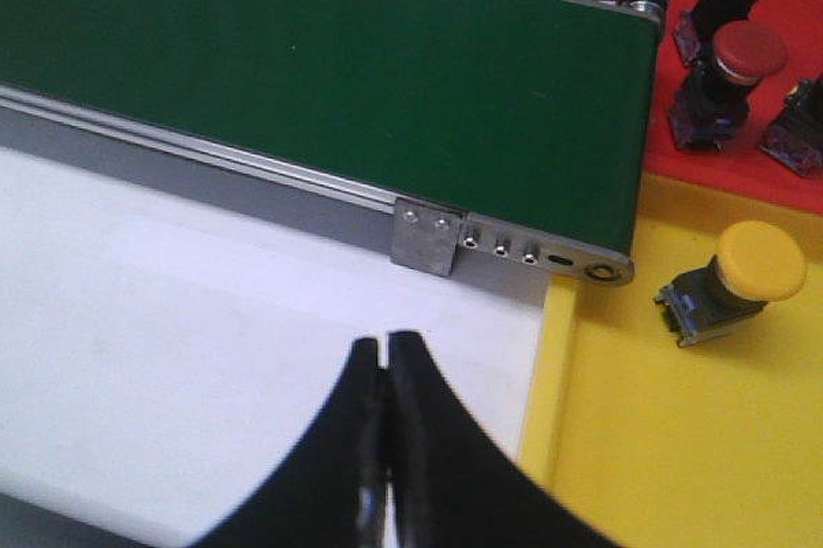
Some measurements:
### Which direction along each gripper axis, and how far, to get the fingertips on the yellow tray at x=673, y=446?
Right: 0.138 m / down: 0.155 m / forward: 0.171 m.

### How much do the fingers need to go left or right to get in line with the yellow button at x=760, y=260?
Right: 0.162 m.

### After a 0.4 m push forward along its pointing axis, is the end effector still shy of the yellow button at x=760, y=260?
Nope.

